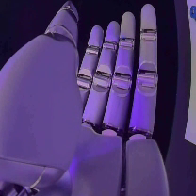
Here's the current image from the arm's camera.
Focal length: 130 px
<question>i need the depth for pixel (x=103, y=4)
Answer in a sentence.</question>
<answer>The camera sees pixel (x=103, y=4) at a depth of 54.5 centimetres.</answer>
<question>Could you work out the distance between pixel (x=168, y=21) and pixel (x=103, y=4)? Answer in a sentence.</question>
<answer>Pixel (x=168, y=21) and pixel (x=103, y=4) are 32.7 centimetres apart.</answer>
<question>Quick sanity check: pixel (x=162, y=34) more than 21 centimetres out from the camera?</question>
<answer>yes</answer>
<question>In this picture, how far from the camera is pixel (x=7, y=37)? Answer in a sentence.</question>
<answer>The distance from the camera to pixel (x=7, y=37) is 54.5 centimetres.</answer>
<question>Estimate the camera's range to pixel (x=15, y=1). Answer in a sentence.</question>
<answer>The distance between the lens and pixel (x=15, y=1) is 54.4 centimetres.</answer>
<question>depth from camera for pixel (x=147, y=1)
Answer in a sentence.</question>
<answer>The camera sees pixel (x=147, y=1) at a depth of 54.0 centimetres.</answer>
